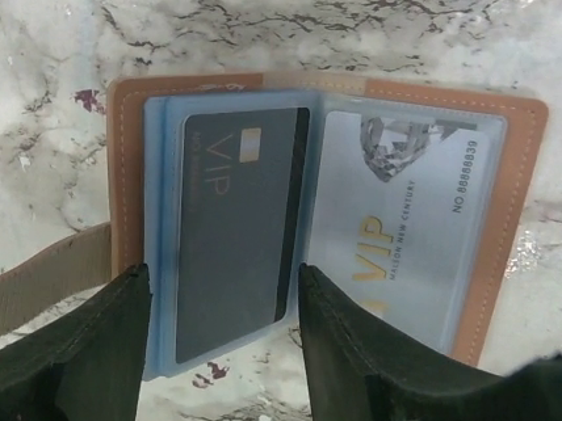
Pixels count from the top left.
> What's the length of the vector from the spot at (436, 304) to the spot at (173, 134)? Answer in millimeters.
114 mm or so.
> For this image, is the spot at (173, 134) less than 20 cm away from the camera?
yes
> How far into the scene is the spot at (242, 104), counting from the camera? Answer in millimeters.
157 mm or so.
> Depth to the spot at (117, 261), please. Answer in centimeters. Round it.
I'd estimate 15 cm.
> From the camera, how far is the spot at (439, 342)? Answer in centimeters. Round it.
Approximately 20 cm.
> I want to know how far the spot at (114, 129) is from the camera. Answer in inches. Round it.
5 in.
